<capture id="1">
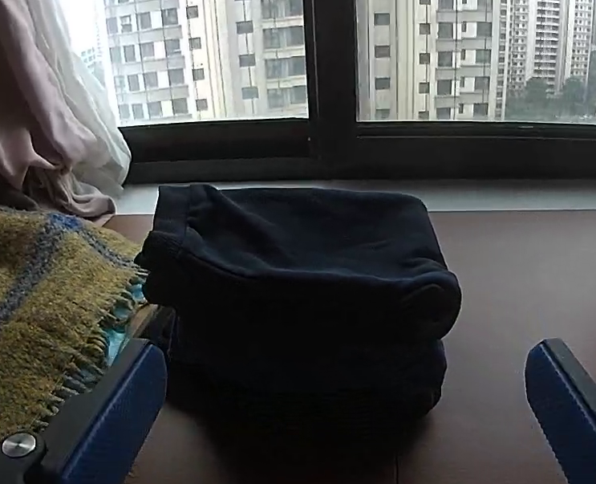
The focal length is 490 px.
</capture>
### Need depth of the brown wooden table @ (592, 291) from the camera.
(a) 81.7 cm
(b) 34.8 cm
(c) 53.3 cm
c

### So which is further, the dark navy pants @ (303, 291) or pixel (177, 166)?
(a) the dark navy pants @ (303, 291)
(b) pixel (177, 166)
b

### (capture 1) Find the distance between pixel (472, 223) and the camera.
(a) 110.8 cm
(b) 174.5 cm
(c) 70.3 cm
c

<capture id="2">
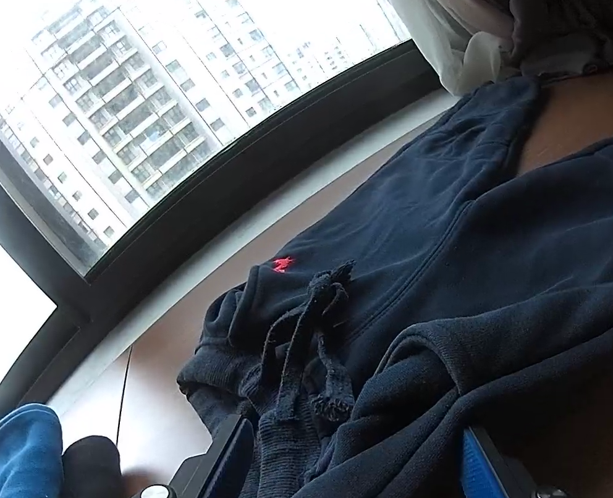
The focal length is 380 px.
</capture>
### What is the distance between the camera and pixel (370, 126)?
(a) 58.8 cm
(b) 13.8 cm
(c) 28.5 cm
a

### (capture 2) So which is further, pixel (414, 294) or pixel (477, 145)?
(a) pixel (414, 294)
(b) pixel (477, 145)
b

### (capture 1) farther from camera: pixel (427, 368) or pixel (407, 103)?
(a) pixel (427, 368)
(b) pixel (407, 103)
b

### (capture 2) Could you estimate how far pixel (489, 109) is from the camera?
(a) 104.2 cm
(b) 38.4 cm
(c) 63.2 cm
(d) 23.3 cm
b

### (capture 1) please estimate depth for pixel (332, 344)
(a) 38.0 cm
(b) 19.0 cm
a

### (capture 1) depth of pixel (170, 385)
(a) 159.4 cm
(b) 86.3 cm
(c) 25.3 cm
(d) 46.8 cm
d

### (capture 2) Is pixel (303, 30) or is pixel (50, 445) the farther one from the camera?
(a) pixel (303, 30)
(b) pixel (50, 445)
a

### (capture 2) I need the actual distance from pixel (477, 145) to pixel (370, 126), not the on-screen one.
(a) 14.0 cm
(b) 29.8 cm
b

